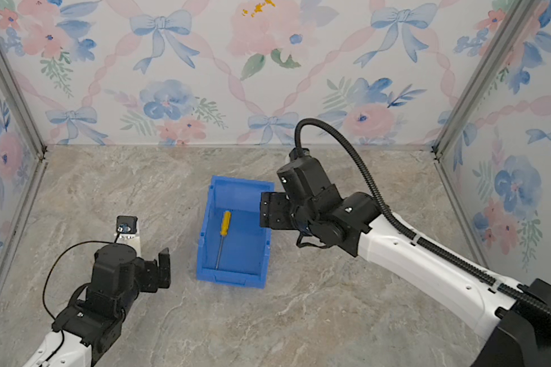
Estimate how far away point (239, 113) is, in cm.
117.4
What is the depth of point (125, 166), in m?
1.185
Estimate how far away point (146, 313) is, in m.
0.916
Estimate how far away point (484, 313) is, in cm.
45.4
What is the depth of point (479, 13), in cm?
94.3
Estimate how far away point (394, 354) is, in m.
0.861
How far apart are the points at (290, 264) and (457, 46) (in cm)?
66.0
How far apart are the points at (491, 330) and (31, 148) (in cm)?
117.1
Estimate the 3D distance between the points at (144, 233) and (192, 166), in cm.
24.9
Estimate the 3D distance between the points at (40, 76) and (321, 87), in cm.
72.8
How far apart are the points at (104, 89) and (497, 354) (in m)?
0.997
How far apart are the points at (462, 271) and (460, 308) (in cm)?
4.2
